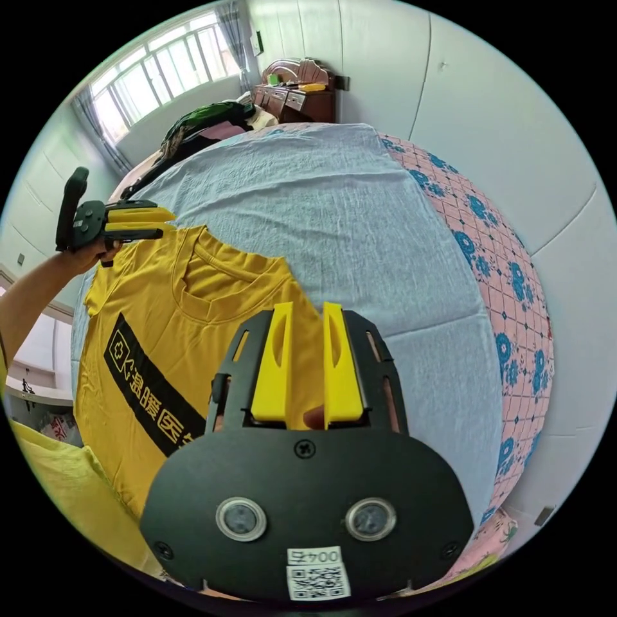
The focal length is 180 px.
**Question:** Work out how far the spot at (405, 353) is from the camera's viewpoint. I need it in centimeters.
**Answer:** Around 19.7 centimetres

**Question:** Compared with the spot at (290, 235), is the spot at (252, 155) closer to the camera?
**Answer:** No

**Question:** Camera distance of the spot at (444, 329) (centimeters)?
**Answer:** Around 20.1 centimetres

